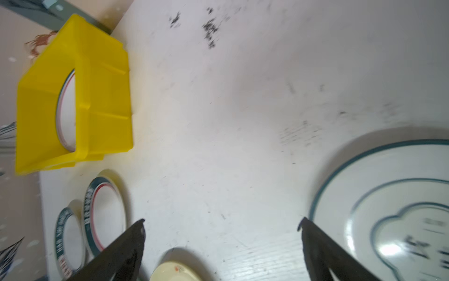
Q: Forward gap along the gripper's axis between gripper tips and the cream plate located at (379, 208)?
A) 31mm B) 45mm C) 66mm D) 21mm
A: B)
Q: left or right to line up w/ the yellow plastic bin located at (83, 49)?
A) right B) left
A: B)
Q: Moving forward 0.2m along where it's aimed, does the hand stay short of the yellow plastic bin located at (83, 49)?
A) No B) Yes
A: B)
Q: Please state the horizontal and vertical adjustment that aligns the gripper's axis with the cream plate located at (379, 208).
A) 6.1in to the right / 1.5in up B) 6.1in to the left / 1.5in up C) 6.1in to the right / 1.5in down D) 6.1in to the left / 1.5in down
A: C)
